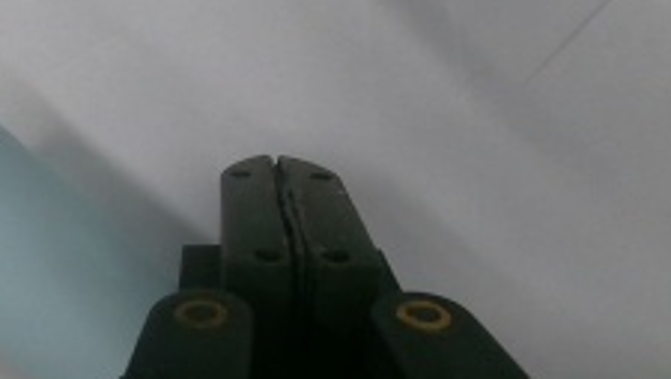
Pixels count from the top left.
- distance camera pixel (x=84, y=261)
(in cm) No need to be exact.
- 9cm.
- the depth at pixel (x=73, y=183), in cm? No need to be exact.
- 12cm.
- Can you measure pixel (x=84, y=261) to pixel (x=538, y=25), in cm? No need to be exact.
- 9cm.
